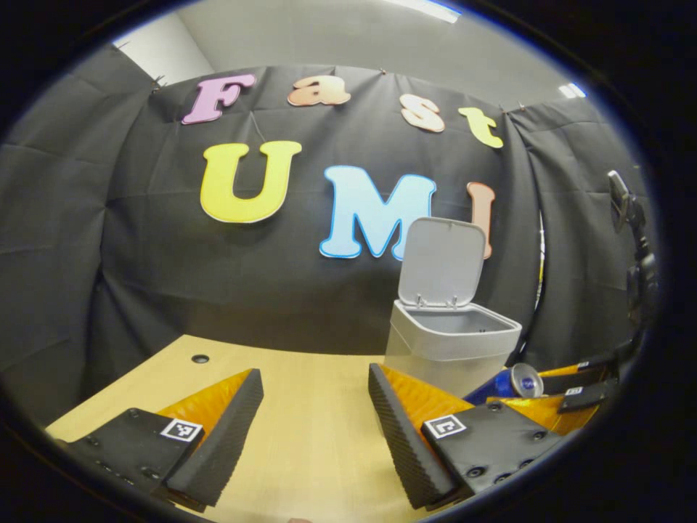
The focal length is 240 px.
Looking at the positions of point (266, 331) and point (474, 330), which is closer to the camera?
point (474, 330)

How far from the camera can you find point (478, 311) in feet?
1.602

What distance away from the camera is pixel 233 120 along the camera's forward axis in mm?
688

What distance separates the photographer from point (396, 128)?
79.2 centimetres

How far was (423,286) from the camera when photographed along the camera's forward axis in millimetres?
525

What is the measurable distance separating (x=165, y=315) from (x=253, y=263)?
17.67 inches

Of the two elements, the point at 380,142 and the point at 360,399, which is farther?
the point at 380,142

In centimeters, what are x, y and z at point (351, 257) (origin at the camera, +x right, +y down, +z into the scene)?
(0.9, -1.5, 76.6)

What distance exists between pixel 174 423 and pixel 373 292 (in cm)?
74.4

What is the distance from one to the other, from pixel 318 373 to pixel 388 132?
3.315 feet

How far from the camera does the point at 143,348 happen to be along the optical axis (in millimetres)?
640

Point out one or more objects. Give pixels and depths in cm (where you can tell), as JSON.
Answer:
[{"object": "bin", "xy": [449, 349], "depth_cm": 31.6}, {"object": "blue can", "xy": [505, 383]}]

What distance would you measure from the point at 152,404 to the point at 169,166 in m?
0.936

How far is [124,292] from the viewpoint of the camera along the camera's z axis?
62.0 centimetres

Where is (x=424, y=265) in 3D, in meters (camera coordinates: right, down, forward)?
(0.177, 0.009, 0.518)

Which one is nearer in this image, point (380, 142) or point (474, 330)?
point (474, 330)

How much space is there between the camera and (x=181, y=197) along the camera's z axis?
66.4 cm

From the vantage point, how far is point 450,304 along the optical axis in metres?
0.528
